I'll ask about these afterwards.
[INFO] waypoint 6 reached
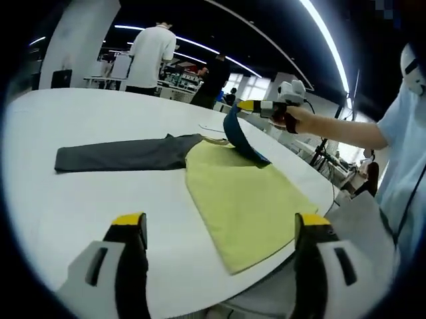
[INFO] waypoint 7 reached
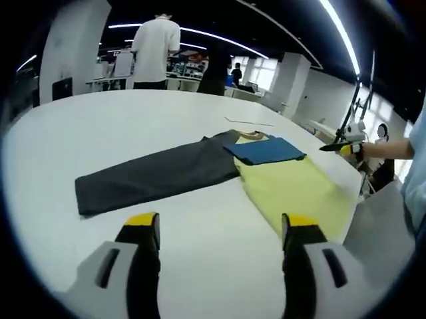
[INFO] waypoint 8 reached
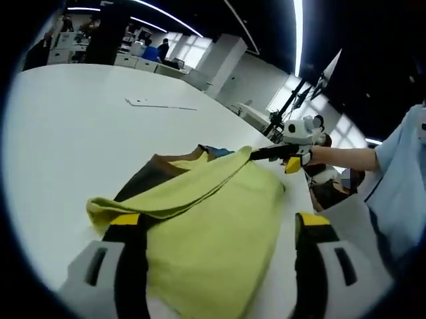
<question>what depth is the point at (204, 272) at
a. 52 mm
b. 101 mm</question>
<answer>b</answer>
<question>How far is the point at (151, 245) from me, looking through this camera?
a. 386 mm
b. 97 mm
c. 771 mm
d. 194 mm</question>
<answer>b</answer>
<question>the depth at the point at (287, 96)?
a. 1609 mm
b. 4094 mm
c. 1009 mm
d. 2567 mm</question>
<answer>b</answer>
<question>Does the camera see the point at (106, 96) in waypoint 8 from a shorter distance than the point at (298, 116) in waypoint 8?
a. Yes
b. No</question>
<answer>a</answer>
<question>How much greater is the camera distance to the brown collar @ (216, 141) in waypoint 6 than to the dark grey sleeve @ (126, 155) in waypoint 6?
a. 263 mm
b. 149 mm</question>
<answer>a</answer>
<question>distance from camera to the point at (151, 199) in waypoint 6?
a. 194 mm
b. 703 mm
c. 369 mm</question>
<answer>a</answer>
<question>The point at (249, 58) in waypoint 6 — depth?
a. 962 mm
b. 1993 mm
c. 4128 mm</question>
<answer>c</answer>
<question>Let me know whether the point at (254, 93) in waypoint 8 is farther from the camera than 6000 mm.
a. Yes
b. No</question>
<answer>b</answer>
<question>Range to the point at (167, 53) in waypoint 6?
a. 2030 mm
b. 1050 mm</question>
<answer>b</answer>
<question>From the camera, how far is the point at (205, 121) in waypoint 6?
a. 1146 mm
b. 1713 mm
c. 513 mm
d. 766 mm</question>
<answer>d</answer>
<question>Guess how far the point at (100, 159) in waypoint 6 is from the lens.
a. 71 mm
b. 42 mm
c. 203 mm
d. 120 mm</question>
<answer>c</answer>
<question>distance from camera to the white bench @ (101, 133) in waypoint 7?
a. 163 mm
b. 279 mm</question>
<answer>b</answer>
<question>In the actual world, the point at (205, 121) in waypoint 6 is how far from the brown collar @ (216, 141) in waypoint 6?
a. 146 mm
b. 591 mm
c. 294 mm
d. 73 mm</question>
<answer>c</answer>
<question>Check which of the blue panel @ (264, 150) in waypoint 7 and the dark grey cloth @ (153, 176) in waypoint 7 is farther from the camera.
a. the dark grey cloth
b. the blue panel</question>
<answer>b</answer>
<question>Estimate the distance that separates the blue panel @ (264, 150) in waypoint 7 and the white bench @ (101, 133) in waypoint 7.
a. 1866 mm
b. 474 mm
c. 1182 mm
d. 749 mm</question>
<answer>b</answer>
